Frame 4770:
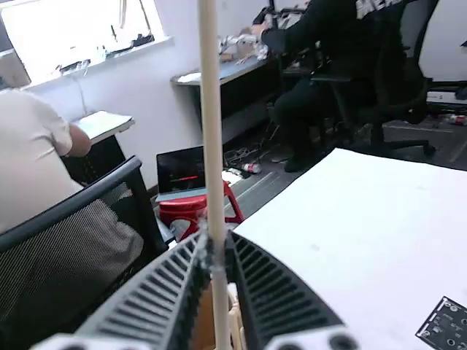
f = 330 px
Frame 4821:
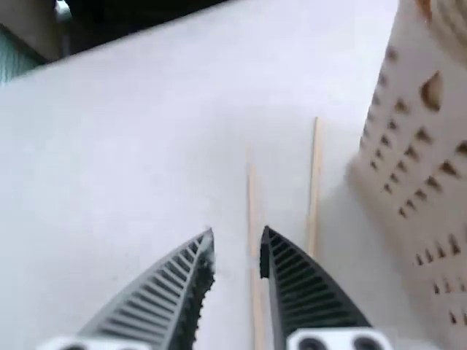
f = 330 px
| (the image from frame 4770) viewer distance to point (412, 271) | 476 mm. |
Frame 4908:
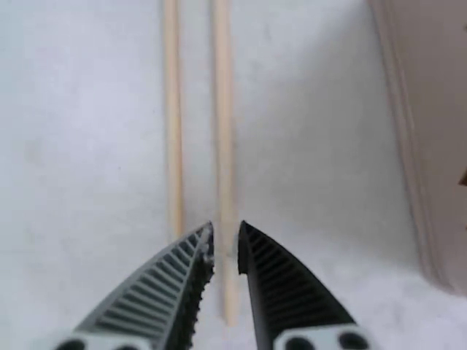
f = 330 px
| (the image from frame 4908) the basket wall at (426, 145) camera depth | 126 mm. |
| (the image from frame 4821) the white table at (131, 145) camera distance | 316 mm. |
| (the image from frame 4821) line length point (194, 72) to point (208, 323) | 235 mm. |
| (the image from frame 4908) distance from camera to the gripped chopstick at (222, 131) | 141 mm. |
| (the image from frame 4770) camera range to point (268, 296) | 92 mm. |
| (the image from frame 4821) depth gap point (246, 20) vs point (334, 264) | 122 mm. |
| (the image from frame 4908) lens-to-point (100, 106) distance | 142 mm. |
